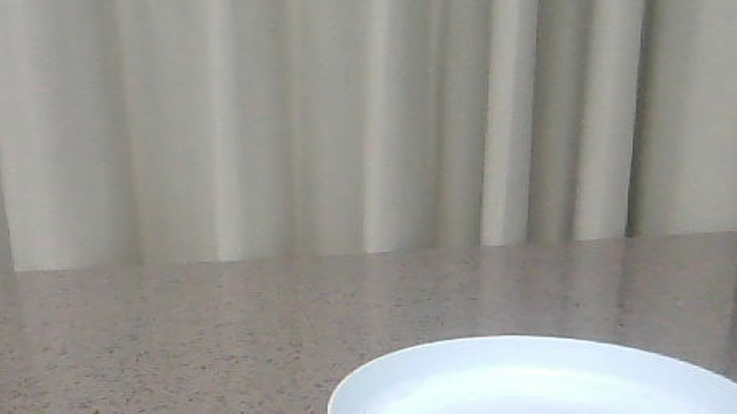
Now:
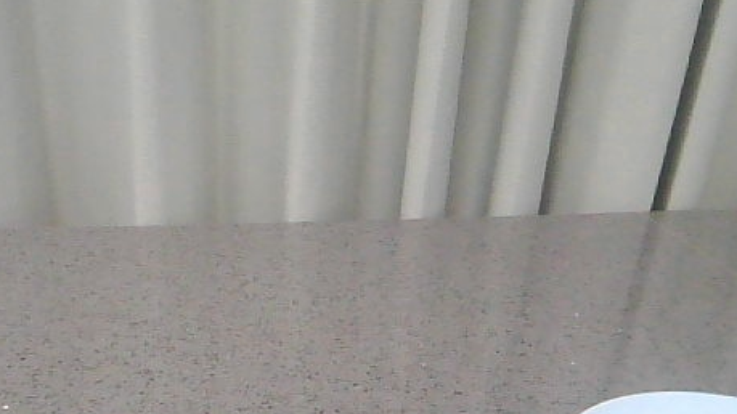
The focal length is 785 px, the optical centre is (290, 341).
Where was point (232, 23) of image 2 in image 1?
[306, 60]
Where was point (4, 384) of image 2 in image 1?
[92, 369]
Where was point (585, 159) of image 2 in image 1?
[670, 177]
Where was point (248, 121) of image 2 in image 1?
[324, 153]
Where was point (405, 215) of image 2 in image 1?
[486, 242]
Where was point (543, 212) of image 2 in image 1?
[631, 234]
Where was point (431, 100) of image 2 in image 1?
[505, 121]
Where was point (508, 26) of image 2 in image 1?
[577, 47]
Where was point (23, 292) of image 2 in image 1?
[110, 307]
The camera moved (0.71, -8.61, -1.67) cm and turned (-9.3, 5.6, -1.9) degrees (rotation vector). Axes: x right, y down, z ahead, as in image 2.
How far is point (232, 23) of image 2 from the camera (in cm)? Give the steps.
In image 1: (306, 60)
Lens distortion: small
Without the rotation = (306, 60) rotated by (9.3, -5.6, 1.9) degrees = (240, -96)
Disparity in y = -96 - 23 = -119 px
Pixels from centre = -96 - 341 = -437 px
Depth = (focal length * move down - pixels from centre * move ahead) / disparity = (785 * (-8.61) - (-437) * (-1.67)) / (-119) = (-6758.85 - 729.79) / (-119) = -7488.64 / (-119) = 62.9 cm
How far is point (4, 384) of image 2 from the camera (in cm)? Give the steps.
In image 1: (92, 369)
Lens distortion: small
Without the rotation = (92, 369) rotated by (9.3, -5.6, 1.9) degrees = (7, 232)
Disparity in y = 232 - 384 = -152 px
Pixels from centre = 232 - 341 = -109 px
Depth = (focal length * move down - pixels from centre * move ahead) / disparity = (785 * (-8.61) - (-109) * (-1.67)) / (-152) = (-6758.85 - 182.03) / (-152) = -6940.88 / (-152) = 45.7 cm
